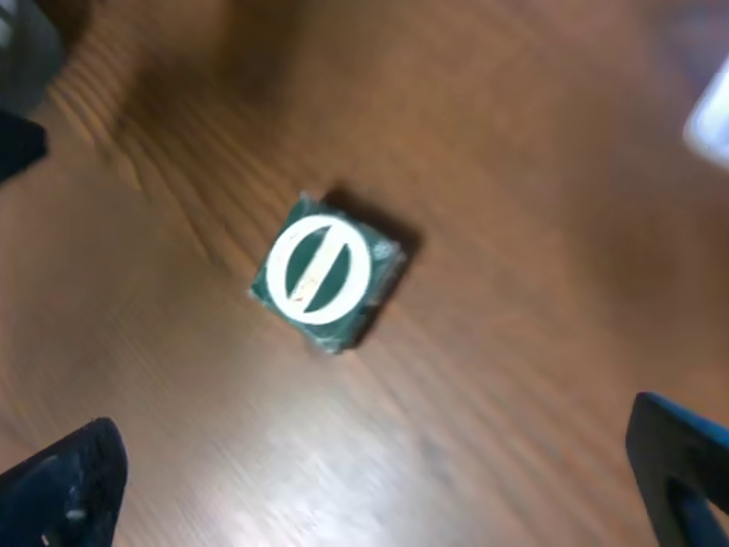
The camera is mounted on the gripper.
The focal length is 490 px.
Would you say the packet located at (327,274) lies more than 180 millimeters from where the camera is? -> yes
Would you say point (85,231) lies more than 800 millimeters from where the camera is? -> no
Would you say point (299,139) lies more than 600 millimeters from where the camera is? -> no
